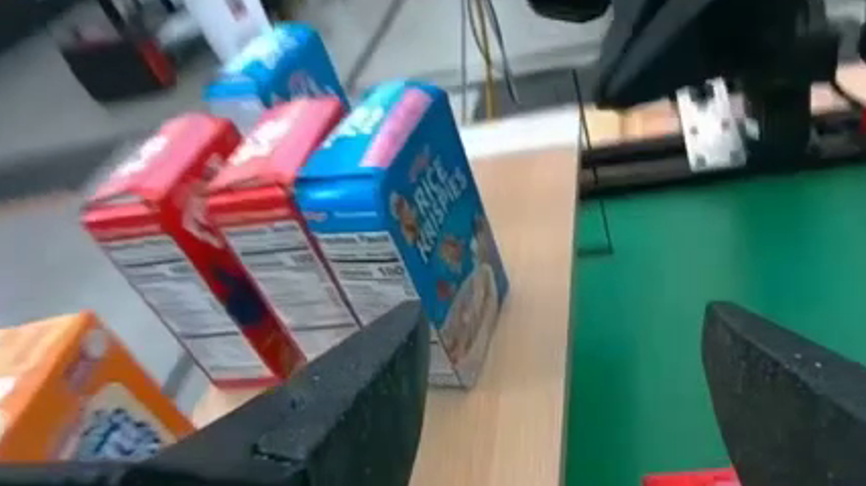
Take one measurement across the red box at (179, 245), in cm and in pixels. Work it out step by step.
Actual size ≈ 13.0 cm
Endpoints: (149, 139), (220, 386)
Size in the image = sqrt((220 - 149)^2 + (386 - 139)^2) = 257 px
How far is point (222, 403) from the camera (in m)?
0.34
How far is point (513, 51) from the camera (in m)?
2.97
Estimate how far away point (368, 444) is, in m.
0.07
